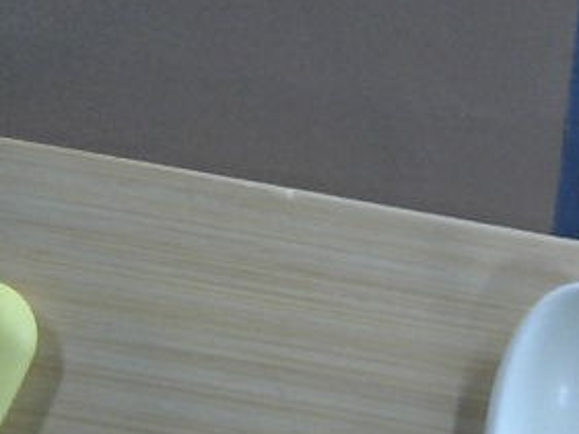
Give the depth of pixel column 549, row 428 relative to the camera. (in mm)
165 mm
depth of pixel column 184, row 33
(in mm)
215 mm
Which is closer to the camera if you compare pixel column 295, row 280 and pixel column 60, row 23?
pixel column 295, row 280
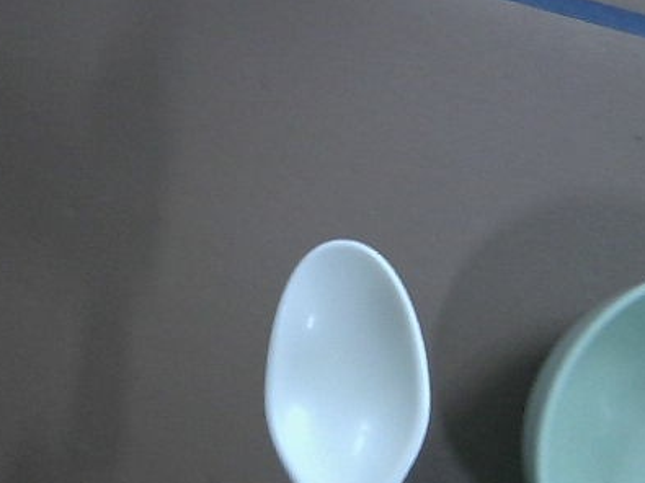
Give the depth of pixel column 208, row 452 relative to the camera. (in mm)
300 mm
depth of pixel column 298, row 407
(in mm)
168 mm
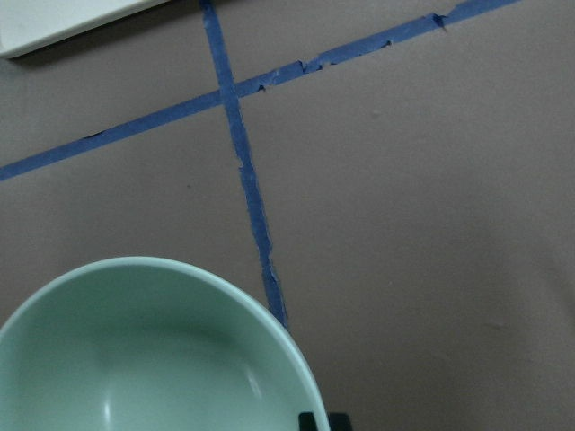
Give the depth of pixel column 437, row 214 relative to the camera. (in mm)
220 mm
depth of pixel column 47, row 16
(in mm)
283 mm
